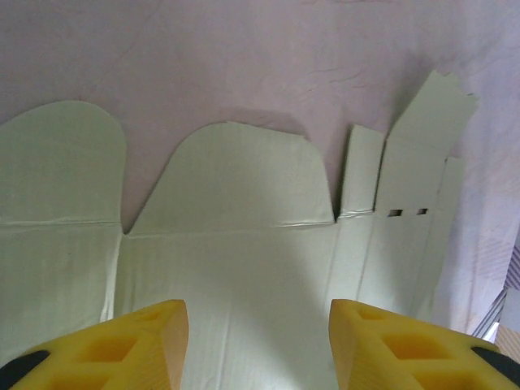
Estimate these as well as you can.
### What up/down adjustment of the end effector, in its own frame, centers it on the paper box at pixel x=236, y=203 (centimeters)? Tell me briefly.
Estimate: 1.8 cm up.

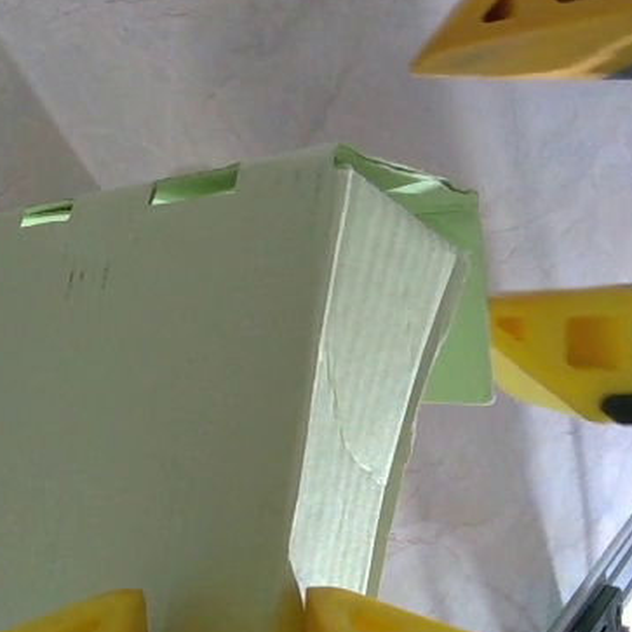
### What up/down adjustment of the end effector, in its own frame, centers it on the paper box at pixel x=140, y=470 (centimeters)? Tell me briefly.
Estimate: 1.3 cm up.

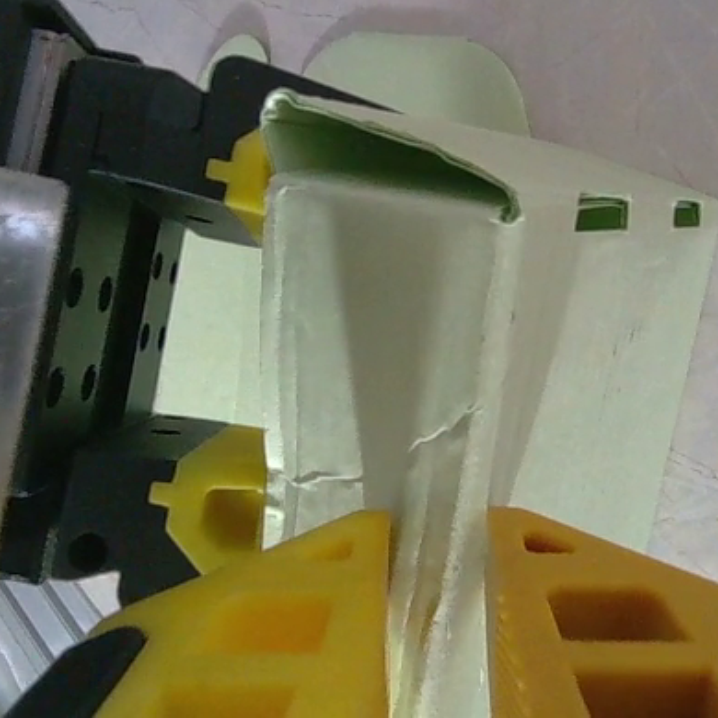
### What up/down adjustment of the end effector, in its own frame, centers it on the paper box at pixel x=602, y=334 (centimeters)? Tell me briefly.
Estimate: 1.3 cm up.

